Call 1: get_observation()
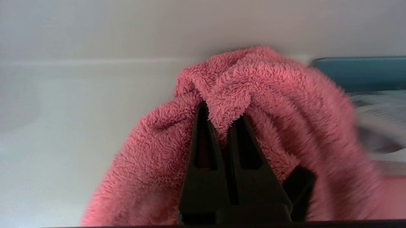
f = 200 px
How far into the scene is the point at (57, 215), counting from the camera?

8.6 in

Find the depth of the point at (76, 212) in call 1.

8.6 in

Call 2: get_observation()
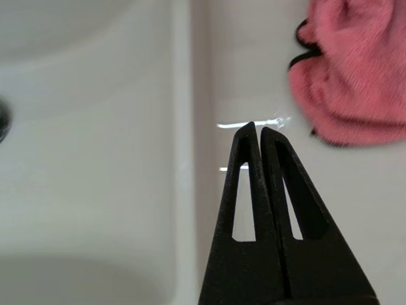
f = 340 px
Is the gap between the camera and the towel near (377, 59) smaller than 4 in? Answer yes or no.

No

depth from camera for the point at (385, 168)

10.1 in

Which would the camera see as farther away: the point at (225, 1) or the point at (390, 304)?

The point at (225, 1)

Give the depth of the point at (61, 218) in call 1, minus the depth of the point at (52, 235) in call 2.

-6.2 in

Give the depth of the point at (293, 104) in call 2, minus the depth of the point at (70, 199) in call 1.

2.8 in

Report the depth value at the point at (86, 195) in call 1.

8.6 in

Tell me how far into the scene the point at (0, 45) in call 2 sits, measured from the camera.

17.2 in

